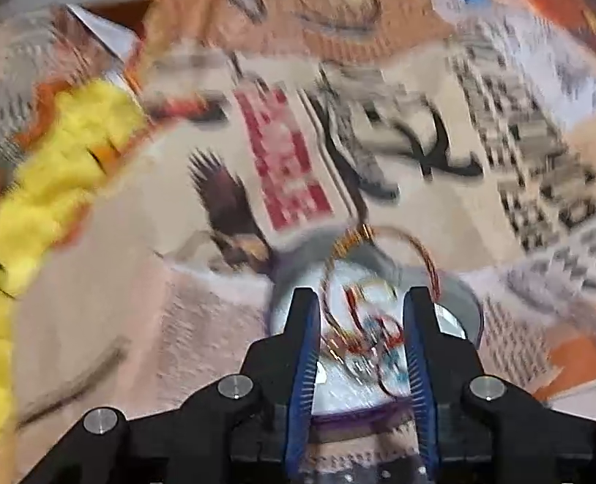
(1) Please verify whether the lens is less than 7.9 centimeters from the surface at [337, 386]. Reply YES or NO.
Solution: NO
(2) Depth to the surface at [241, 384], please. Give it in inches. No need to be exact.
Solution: It's about 3 inches away.
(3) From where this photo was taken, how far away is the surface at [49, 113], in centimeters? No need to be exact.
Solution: I'd estimate 68 centimeters.
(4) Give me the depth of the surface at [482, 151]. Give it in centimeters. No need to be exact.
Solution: Maybe 29 centimeters.
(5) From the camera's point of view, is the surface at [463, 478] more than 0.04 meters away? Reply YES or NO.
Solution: YES
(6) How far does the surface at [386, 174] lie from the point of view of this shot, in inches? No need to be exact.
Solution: About 11 inches.
